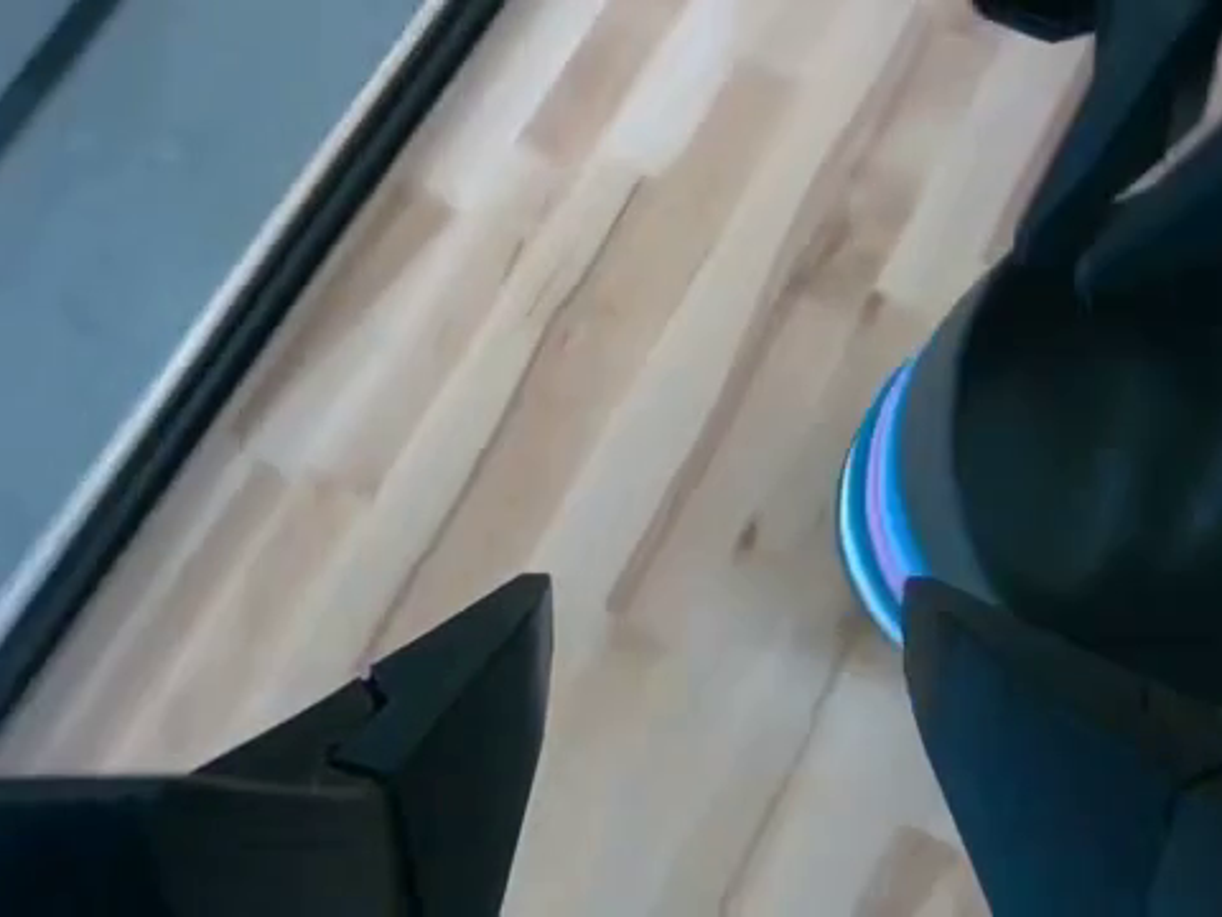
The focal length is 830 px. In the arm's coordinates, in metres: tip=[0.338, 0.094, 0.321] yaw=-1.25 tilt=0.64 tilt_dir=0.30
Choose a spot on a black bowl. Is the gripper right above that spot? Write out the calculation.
Black bowl: at (1157, 459)
Where the gripper would land: (667, 689)
Offset right in the picture ≈ 0.159 m
Offset up in the picture ≈ 0.067 m
Picture right, in the arm's axes = (cos(yaw), sin(yaw)) = (cos(-1.25), sin(-1.25)) = (0.315, -0.949)
Picture up, in the arm's axes = (-sin(yaw), cos(yaw)) = (0.949, 0.315)
Move = offset right × picture right + offset up × picture up = 0.159 × (0.315, -0.949) + 0.067 × (0.949, 0.315) = (0.114, -0.130) m
Goal = tip + move = (0.338, 0.094) + (0.114, -0.130) = (0.452, -0.036) m
Length of the move = √(0.114² + (-0.130)²) = 0.173 m
Lined up (within 0.02 m)? 0.173 ≥ 0.02, so no
